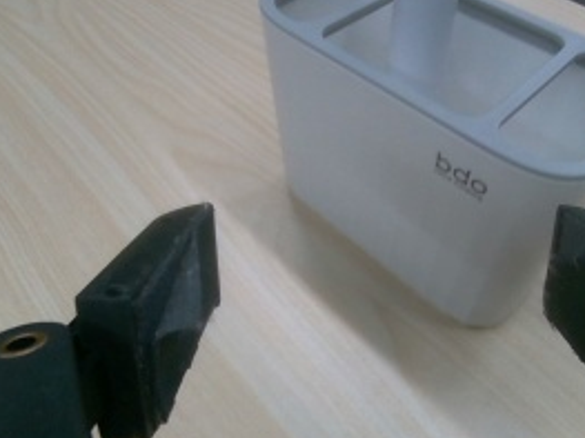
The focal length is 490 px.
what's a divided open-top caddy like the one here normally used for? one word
Storage

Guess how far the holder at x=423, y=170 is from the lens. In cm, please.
16.9

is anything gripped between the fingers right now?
No, nothing is gripped.

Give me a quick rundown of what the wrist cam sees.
A light grey plastic container with open compartments and an upright post in the middle sits on a pale wood-grain surface. Black gripper fingers show at the left and right edges of the frame.

